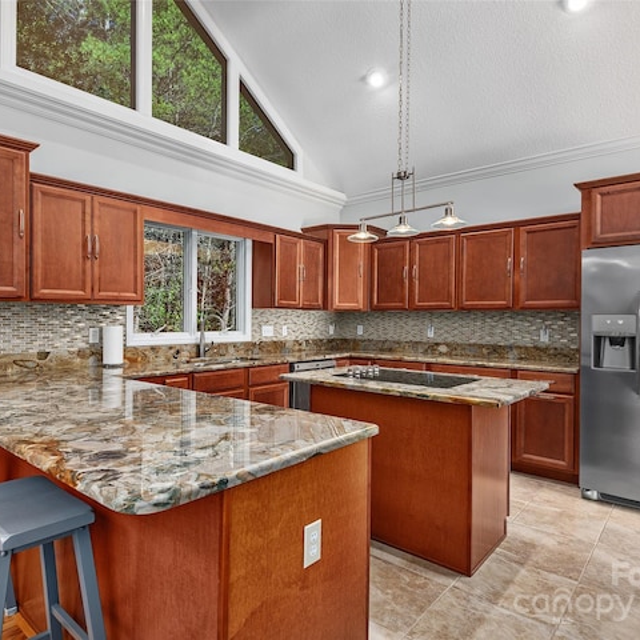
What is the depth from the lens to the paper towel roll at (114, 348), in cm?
357.8
